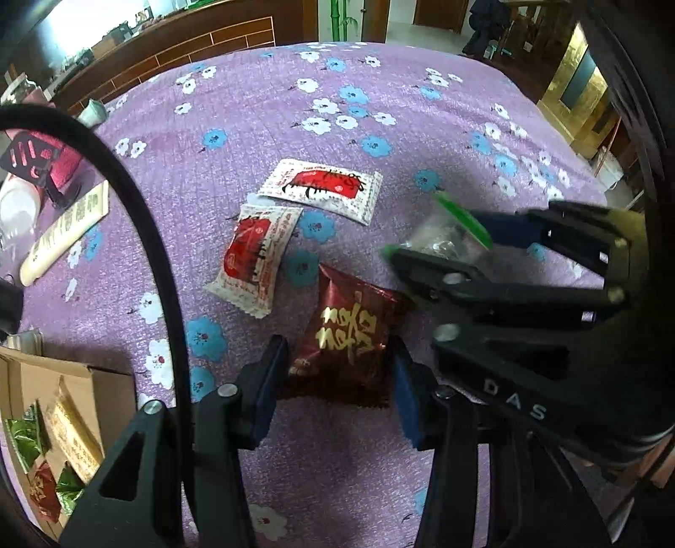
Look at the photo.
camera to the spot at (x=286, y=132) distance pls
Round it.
around 18 cm
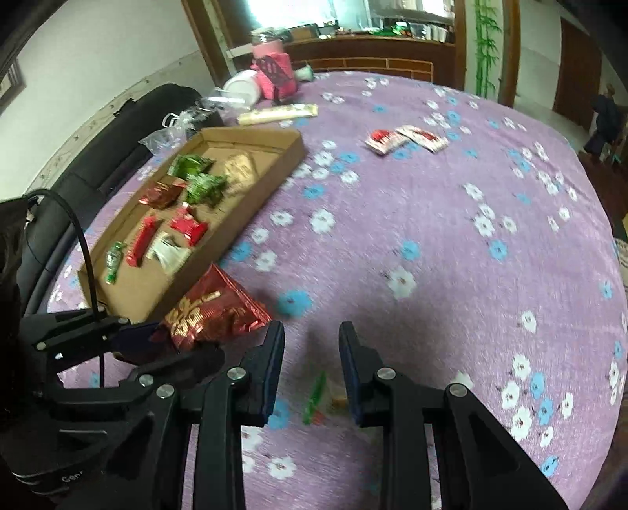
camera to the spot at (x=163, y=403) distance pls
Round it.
around 6 cm
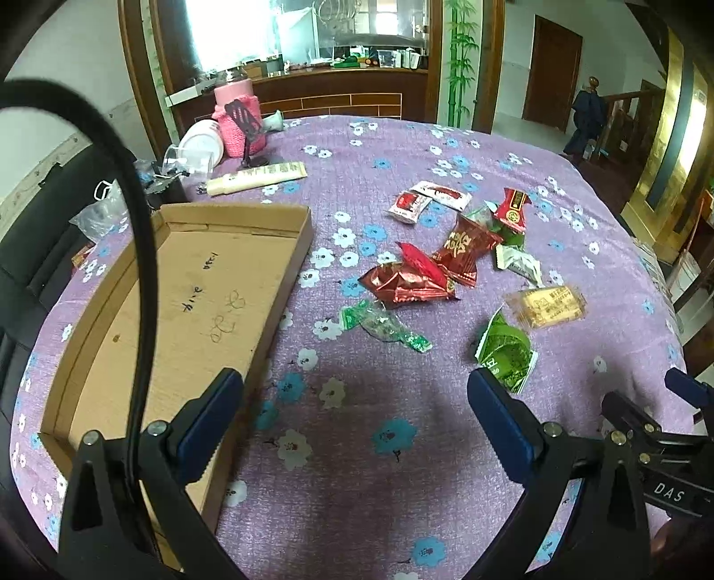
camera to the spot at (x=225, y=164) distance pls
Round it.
around 41 cm
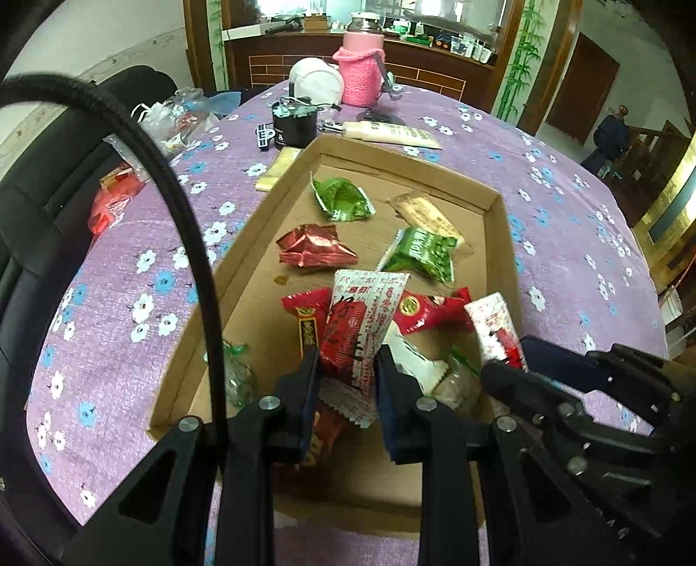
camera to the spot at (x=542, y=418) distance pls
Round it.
around 7 cm
